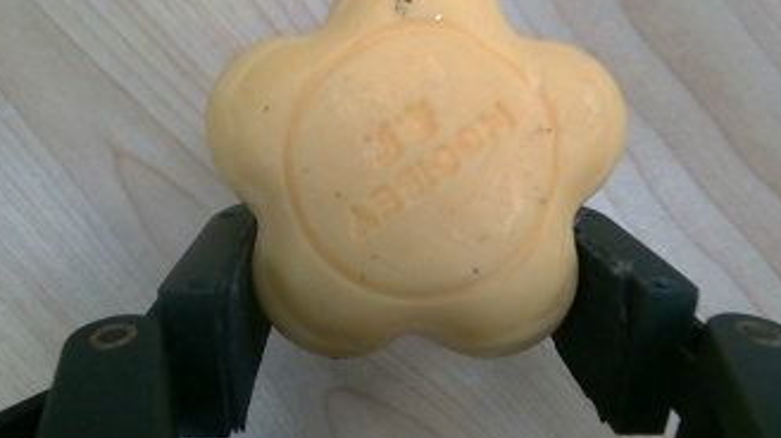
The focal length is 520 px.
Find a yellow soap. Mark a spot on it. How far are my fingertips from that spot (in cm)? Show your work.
Where the fingertips would meet: pixel (416, 253), depth ≈ 11.2 cm
Yellow soap: pixel (415, 132), depth ≈ 6.9 cm
Ahead = object depth - fingertip depth = 6.9 - 11.2 = -4.3 cm
Right of the fingertips ≈ -0.3 cm
Down from the fingertips ≈ -1.9 cm
Distance = √(ahead² + right² + down²) = √((-4.3)² + (-0.3)² + (-1.9)²) = 4.7 cm
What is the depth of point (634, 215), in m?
0.123
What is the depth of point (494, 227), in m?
0.072
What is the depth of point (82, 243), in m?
0.122
